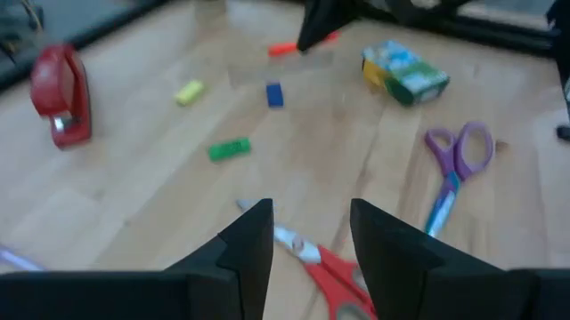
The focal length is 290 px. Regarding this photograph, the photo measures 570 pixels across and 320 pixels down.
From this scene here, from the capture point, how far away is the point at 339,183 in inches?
12.38

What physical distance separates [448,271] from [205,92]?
15.93 inches

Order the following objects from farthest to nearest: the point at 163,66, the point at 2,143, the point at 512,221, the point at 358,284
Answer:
the point at 163,66, the point at 2,143, the point at 512,221, the point at 358,284

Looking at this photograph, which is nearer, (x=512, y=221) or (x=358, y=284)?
(x=358, y=284)

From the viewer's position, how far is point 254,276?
7.4cm

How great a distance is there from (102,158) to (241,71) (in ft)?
0.75

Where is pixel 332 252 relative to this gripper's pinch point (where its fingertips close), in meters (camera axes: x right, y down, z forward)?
(0.032, 0.064, 0.156)

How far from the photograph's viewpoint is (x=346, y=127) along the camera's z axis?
0.37 m

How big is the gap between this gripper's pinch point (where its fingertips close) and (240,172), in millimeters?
220

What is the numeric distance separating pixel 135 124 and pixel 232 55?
0.641ft

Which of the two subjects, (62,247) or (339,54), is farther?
(339,54)

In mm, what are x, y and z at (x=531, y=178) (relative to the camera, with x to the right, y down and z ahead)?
(278, 18, 325)

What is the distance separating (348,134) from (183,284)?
0.34 m

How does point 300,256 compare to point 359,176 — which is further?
point 359,176

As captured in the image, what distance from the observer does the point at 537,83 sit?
0.44m

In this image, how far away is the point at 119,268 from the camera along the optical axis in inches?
9.88

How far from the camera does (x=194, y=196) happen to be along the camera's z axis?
300mm

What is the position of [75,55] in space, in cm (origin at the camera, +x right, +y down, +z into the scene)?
(-30.5, -15.4, 41.0)

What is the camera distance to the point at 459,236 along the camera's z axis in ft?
0.91

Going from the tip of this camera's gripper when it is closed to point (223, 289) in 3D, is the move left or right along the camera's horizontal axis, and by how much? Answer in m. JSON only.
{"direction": "left", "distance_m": 0.021}

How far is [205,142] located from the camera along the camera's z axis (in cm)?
34.9

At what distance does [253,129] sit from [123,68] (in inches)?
9.81

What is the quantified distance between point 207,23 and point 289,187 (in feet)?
1.33

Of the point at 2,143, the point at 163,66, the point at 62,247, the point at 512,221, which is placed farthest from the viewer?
the point at 163,66

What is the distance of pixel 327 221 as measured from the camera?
0.934ft

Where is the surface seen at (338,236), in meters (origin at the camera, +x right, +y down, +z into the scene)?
(0.049, 0.071, 0.275)

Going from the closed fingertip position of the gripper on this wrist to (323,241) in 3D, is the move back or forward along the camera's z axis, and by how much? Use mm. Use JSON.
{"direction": "forward", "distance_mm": 162}
